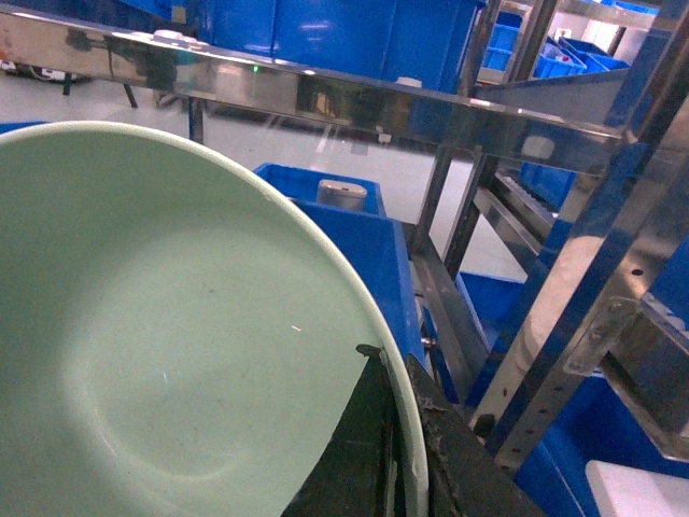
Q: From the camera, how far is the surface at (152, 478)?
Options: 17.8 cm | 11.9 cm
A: 11.9 cm
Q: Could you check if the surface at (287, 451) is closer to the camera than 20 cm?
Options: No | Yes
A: Yes
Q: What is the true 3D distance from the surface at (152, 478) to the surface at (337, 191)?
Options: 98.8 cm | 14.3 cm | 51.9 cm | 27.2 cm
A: 98.8 cm
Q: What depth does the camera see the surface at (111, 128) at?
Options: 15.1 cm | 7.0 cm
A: 7.0 cm
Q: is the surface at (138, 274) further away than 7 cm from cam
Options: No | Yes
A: Yes
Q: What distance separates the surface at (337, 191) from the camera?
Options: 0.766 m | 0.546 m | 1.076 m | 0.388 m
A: 1.076 m
